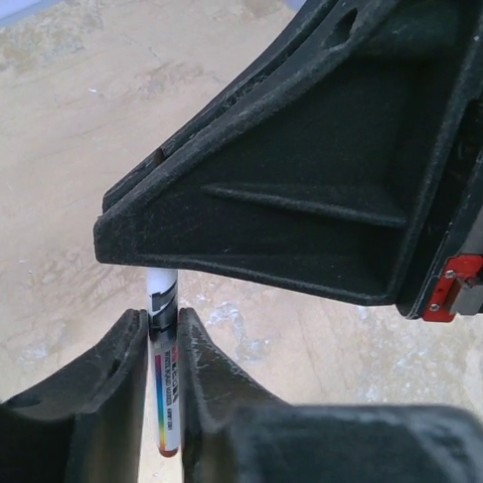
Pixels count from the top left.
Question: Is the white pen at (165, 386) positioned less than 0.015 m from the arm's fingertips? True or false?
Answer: false

